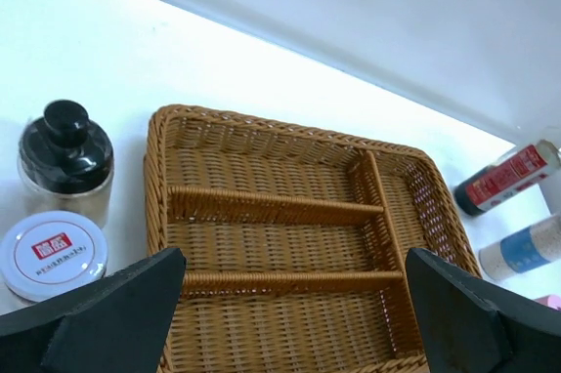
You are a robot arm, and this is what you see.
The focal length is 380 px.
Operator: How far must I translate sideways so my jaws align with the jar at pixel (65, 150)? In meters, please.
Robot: Maybe 0.157 m left.
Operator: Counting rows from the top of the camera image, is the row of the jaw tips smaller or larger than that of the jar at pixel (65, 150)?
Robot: The row number is larger for the jaw tips.
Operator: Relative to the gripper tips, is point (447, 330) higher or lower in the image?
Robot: In the image, point (447, 330) appears lower than the gripper tips.
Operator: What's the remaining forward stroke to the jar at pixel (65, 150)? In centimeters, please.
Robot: Something like 11.3 cm.
